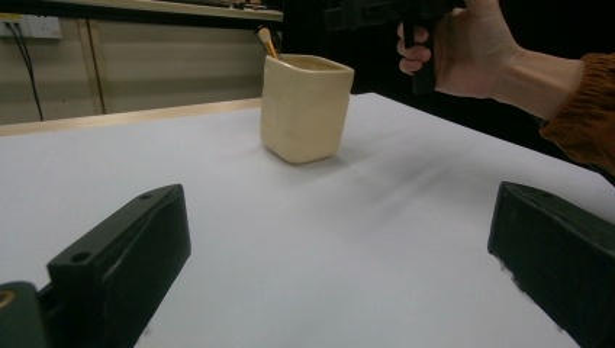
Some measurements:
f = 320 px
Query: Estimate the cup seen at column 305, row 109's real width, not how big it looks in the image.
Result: 0.097m
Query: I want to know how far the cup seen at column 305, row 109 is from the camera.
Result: 0.331m
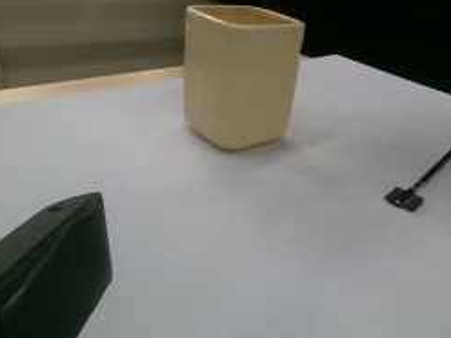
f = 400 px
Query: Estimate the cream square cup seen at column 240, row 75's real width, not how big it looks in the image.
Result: 0.098m
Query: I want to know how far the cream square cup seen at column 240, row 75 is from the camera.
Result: 0.312m
